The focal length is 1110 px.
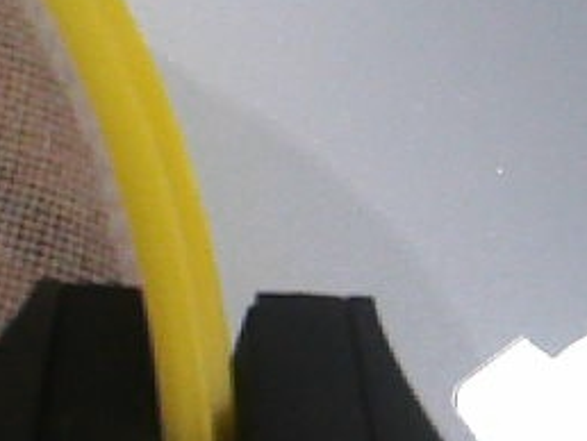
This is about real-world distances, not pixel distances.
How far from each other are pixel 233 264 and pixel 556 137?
75 millimetres

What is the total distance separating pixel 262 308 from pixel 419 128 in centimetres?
13.5

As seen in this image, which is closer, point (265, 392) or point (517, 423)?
point (265, 392)

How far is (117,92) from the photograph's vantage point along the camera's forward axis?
0.320 ft

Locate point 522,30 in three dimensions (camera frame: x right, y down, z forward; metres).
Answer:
(0.050, -0.041, 0.245)

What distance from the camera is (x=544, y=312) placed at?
9.52 inches

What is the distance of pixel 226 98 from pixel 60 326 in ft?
0.44

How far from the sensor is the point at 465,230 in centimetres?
24.0

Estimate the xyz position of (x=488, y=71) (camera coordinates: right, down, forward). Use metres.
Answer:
(0.042, -0.032, 0.243)

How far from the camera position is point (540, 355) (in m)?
0.24

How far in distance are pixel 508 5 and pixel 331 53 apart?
0.04 meters

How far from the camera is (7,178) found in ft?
0.46

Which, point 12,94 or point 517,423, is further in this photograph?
point 517,423

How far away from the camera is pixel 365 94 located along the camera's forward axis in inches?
9.40

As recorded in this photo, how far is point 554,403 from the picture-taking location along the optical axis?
24.1 cm

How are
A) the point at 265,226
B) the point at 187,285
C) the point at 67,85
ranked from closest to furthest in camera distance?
the point at 187,285, the point at 67,85, the point at 265,226

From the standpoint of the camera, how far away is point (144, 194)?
0.10 m

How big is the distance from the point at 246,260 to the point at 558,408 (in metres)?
0.07

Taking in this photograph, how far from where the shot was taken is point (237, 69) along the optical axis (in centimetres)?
23.5

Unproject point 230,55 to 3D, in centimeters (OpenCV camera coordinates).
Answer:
(-1.3, -3.5, 23.5)

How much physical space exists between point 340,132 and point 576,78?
0.176 feet

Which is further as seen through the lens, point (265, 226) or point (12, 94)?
point (265, 226)

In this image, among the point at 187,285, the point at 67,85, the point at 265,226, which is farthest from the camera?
the point at 265,226
